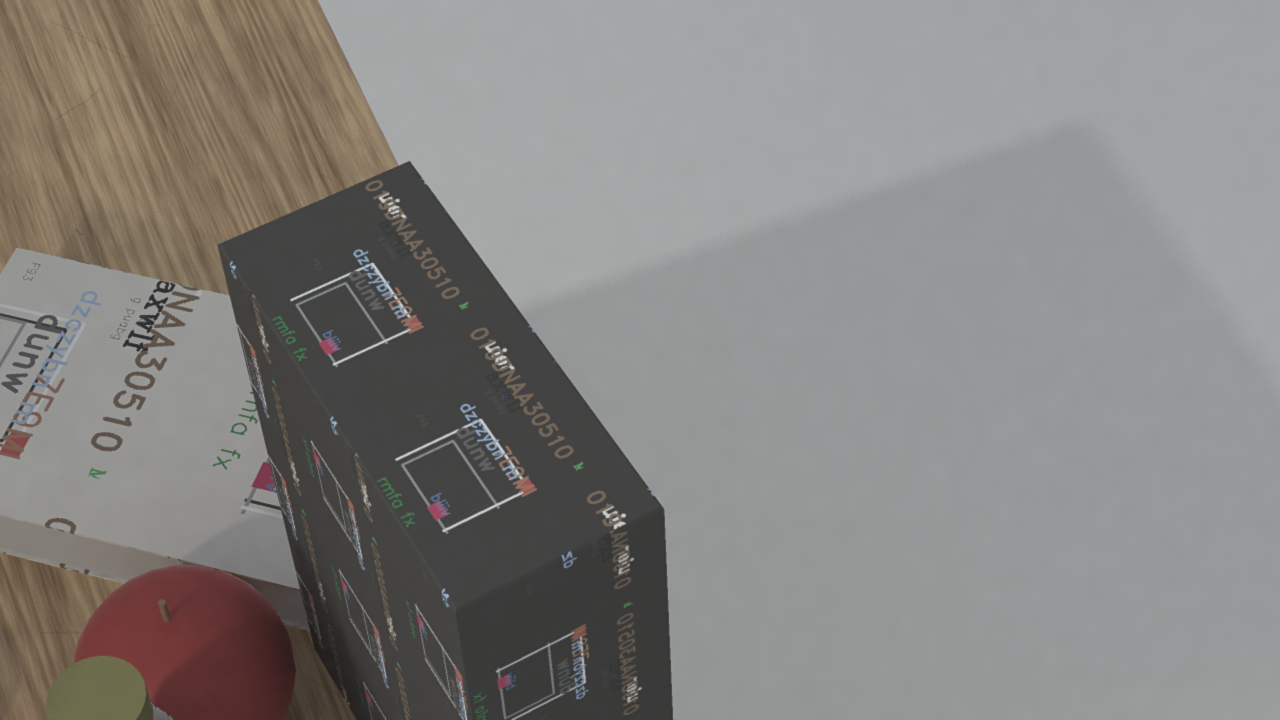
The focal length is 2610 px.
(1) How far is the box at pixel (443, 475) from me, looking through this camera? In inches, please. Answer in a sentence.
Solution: The camera's distance to the box at pixel (443, 475) comes out to 28.0 inches.
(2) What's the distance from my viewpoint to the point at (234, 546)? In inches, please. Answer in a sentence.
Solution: Relative to the camera, the point at (234, 546) sits at a depth of 36.9 inches.
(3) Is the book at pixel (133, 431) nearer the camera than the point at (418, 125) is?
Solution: Yes.
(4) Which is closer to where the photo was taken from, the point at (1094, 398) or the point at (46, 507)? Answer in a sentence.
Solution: Between the point at (1094, 398) and the point at (46, 507), the lens is nearest to the point at (46, 507).
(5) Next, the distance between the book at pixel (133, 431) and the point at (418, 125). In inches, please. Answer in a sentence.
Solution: Measured point to point, the book at pixel (133, 431) and the point at (418, 125) are 51.8 inches apart.
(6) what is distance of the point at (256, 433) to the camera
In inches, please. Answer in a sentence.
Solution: The point at (256, 433) appears at a camera distance of 38.2 inches.
